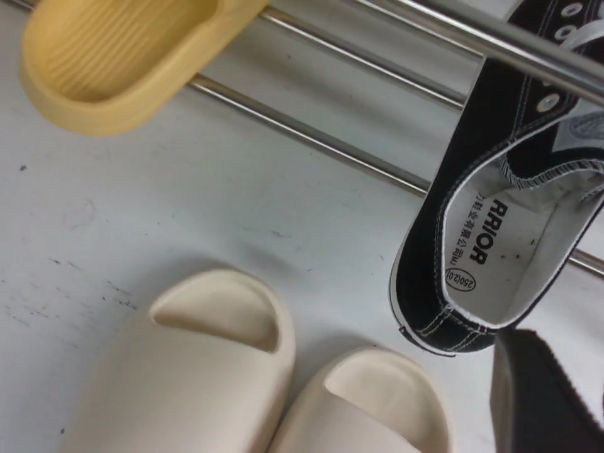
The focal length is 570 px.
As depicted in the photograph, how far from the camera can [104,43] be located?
0.347 metres

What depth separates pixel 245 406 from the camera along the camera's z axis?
315 mm

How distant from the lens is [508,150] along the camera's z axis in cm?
26.5

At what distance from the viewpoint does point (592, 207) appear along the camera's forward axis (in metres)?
0.236

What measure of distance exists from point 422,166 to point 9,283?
285mm

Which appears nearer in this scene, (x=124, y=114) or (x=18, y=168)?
(x=124, y=114)

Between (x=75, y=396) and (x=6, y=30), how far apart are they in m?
0.267

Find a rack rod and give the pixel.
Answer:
[558, 63]

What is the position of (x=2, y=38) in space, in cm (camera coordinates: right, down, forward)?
(-21.6, -13.6, 43.4)

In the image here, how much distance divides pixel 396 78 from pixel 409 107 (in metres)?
0.022

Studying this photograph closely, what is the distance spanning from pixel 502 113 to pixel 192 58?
0.175 metres

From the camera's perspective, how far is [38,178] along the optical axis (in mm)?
407

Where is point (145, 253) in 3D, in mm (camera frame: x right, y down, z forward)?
(-104, 18, 388)

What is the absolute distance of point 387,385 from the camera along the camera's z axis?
1.138 ft

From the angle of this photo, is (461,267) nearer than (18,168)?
Yes

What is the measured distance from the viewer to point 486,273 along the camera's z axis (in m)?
0.285

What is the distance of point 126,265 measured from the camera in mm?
387

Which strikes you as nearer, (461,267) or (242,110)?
(461,267)
